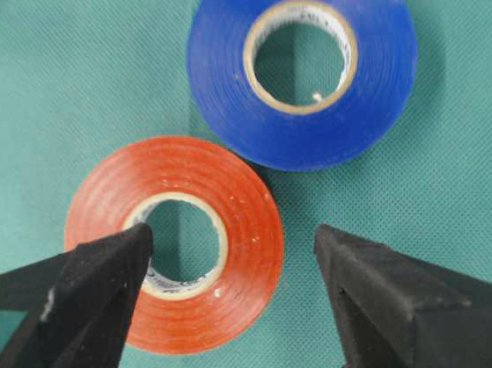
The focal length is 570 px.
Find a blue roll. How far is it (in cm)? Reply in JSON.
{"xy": [279, 135], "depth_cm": 18.9}
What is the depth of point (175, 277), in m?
0.211
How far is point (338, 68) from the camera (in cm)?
20.3
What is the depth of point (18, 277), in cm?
10.3
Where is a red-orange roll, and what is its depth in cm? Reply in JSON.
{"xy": [181, 318], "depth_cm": 19.4}
